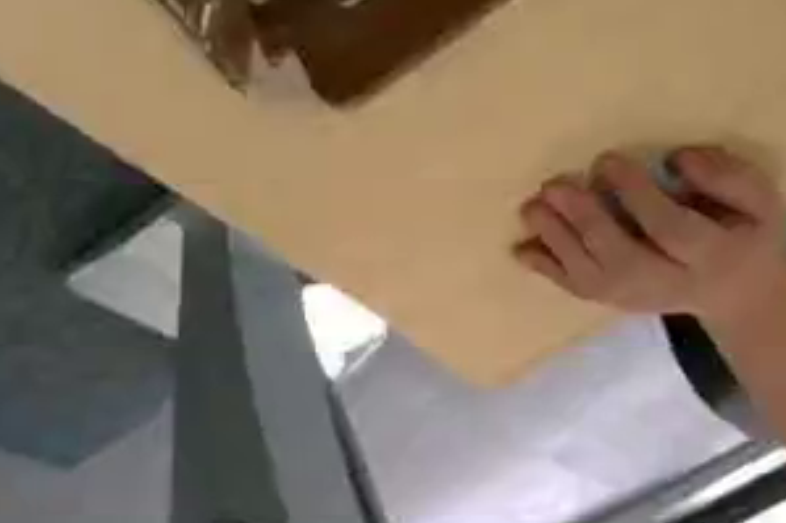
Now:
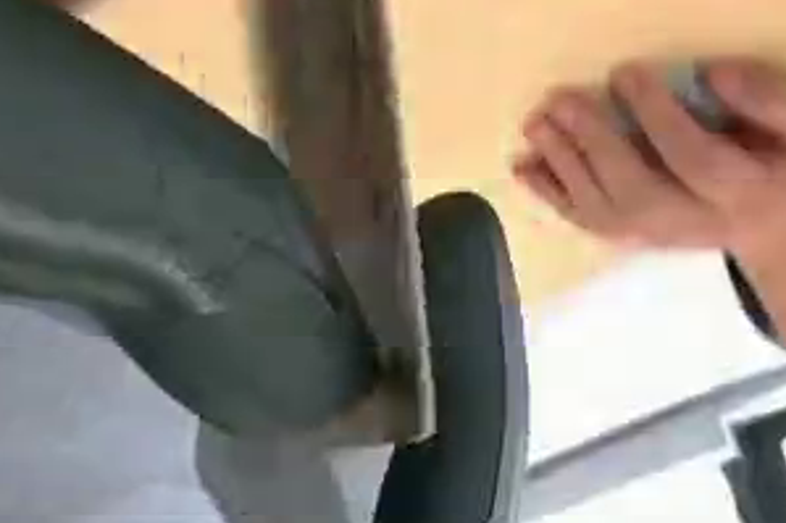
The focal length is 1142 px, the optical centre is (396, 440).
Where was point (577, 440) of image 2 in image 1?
out of view
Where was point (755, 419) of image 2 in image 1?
[686, 516]
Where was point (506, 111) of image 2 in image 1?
[504, 198]
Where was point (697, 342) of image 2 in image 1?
[628, 452]
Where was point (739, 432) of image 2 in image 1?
out of view
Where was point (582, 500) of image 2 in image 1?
out of view
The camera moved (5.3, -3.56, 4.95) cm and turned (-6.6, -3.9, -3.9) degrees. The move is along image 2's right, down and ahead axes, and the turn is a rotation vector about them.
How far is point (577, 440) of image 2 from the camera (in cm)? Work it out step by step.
Same point in image 1: out of view, so can't triangulate
Depth ≈ 345.7 cm
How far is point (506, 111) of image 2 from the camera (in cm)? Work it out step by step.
Same point in image 1: (504, 198)
Lens distortion: small
Corrected for the turn = (504, 198) rotated by (6.6, 3.9, 3.9) degrees = (609, 65)
Shift in x = 609 − 506 = 103 px
Pixels from centre = 609 − 396 = 213 px
Depth = (focal length × move right − pixels from centre × move ahead) ÷ shift = (1142 × 5.3 − 213 × 4.95) ÷ 103 = (6052.6 − 1054.35) ÷ 103 = 4998.25 ÷ 103 = 48.5 cm
